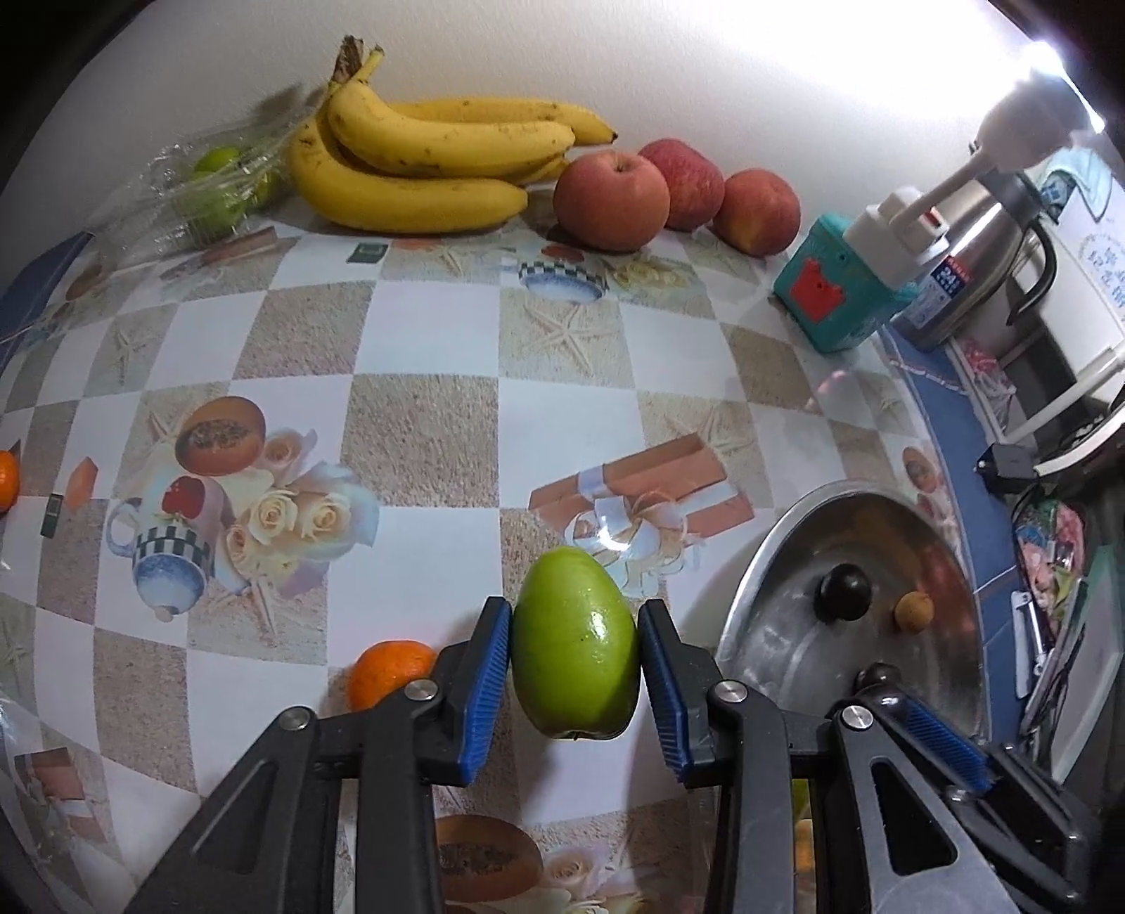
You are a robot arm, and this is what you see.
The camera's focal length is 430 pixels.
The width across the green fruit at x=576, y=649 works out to 1.3 inches.
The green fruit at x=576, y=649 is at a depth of 4.1 inches.
